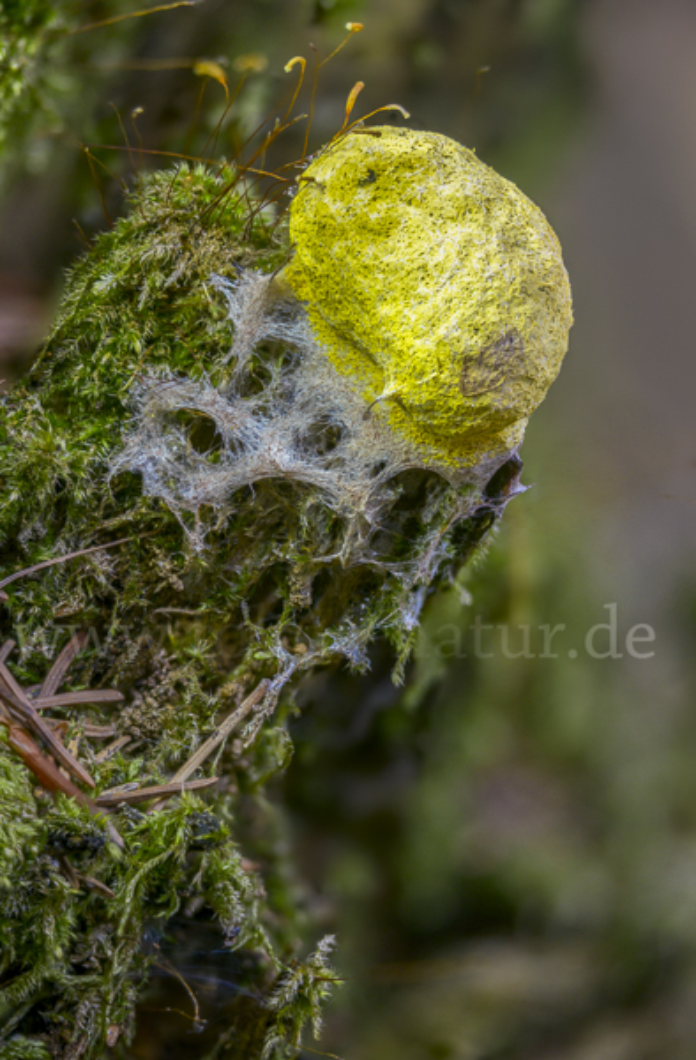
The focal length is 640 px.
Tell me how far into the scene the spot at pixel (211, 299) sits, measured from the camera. 8.5 cm.
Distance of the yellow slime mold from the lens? About 7.2 cm.
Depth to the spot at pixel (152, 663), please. About 9.2 cm from the camera.
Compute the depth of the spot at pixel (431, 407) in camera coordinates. That's 7.4 cm.
